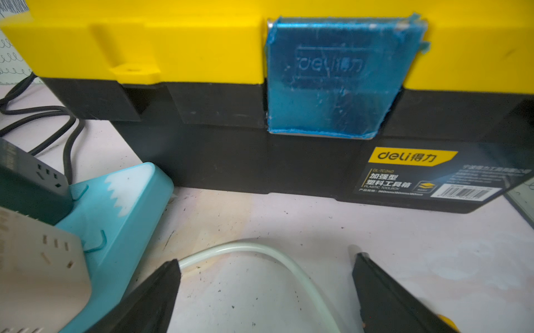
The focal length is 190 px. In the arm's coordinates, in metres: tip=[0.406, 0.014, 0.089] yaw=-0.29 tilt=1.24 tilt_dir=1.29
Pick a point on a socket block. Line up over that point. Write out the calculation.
Socket block: at (124, 207)
Spot straight below the gripper: (266, 300)
Error right in the image ≈ -0.114 m
Error up in the image ≈ 0.049 m
Image right, in the arm's axes = (cos(yaw), sin(yaw)) = (cos(-0.29), sin(-0.29)) = (0.958, -0.286)
Image up, in the arm's axes = (-sin(yaw), cos(yaw)) = (0.286, 0.958)
Move = error right * image right + error up * image up = -0.114 * (0.958, -0.286) + 0.049 * (0.286, 0.958) = (-0.095, 0.080) m
Goal = tip + move = (0.406, 0.014) + (-0.095, 0.080) = (0.311, 0.094) m
Length of the move = sqrt((-0.095)^2 + 0.080^2) = 0.124 m
Lined up before moving (within 0.02 m)? 0.124 >= 0.02, so no
